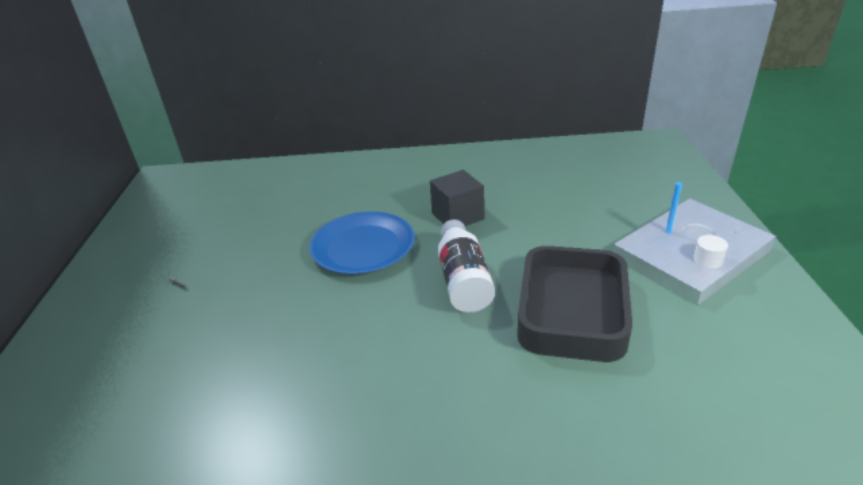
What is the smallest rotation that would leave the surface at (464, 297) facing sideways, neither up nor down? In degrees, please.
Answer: 0
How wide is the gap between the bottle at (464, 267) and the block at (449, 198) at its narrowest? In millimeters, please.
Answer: 31
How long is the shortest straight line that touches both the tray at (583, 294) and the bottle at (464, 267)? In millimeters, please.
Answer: 27
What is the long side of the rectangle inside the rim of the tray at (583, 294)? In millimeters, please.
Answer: 125
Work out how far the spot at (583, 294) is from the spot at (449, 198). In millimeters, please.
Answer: 201
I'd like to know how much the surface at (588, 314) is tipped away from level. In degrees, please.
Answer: 0
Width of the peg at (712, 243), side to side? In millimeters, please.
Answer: 30
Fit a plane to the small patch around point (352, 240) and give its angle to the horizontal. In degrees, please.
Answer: 0
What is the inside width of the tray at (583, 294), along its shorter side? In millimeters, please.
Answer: 94
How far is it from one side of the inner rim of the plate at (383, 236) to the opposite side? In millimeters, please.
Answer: 124
